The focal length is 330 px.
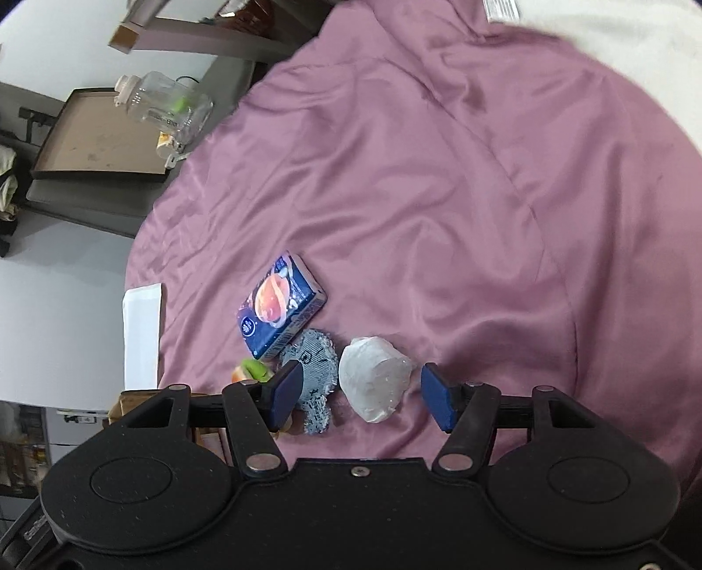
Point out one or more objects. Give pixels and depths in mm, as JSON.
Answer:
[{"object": "tissue pack", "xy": [281, 304], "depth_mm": 224}, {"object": "grey speckled cloth", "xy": [314, 368], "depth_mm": 205}]

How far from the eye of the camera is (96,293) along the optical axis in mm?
1215

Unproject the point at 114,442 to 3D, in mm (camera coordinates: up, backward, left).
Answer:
(-34, -51, 54)

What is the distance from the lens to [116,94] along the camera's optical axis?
64.9cm

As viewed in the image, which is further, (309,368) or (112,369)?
(112,369)

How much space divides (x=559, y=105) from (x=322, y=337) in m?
0.205

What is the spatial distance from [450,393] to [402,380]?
0.070 m

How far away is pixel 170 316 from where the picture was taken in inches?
16.18

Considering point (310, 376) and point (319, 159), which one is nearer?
point (310, 376)

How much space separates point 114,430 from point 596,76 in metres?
0.256

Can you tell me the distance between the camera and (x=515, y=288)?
5.48 inches

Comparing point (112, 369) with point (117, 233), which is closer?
point (112, 369)

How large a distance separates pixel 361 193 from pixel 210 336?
21.2cm

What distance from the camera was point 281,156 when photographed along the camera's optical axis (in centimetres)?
28.4

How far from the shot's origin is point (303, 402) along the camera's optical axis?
214 millimetres

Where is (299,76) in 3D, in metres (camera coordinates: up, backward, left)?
(0.229, -0.292, 0.066)

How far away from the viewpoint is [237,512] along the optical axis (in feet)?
0.138

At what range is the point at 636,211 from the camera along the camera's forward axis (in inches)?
4.14
